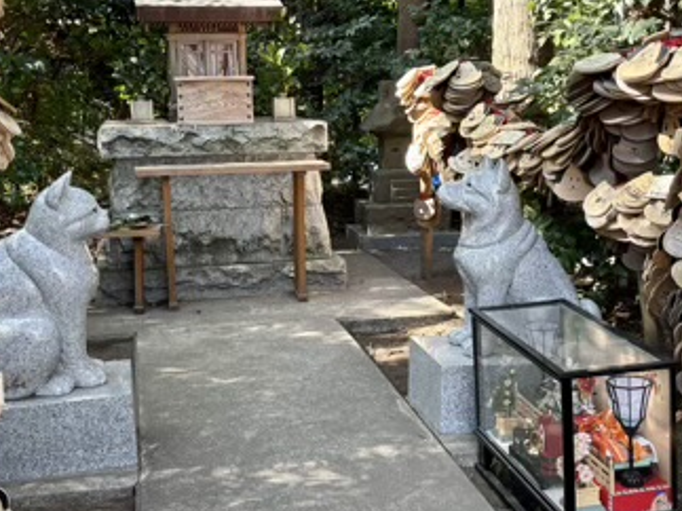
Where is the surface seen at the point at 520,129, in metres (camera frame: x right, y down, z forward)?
(1.06, -0.75, 5.76)

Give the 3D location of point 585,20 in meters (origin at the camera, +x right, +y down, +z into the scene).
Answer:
(1.55, -1.49, 6.09)

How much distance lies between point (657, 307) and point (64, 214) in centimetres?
255

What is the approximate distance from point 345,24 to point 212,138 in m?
5.32

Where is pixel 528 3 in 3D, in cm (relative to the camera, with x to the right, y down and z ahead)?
(138, -185, 709)

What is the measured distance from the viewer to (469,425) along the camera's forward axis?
4498 millimetres

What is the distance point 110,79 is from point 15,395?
7372mm

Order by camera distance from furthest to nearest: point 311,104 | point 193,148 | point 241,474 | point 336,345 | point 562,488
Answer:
1. point 311,104
2. point 193,148
3. point 336,345
4. point 241,474
5. point 562,488

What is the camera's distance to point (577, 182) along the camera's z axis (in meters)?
4.74

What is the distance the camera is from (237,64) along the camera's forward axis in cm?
800

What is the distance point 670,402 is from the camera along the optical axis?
3332mm

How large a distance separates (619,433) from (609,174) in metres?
1.63

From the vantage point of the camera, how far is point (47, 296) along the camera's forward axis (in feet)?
13.8

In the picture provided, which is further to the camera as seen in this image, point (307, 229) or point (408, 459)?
point (307, 229)

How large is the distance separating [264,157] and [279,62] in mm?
3827

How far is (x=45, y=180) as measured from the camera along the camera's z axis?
10.4 metres

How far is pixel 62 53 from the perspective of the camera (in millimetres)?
10775

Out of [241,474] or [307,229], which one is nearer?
[241,474]

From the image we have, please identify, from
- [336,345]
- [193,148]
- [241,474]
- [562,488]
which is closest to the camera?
[562,488]

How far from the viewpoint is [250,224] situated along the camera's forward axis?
775cm

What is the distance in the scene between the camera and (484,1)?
11.9 metres

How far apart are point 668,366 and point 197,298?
4814 mm

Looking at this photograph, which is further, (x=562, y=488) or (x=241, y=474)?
(x=241, y=474)
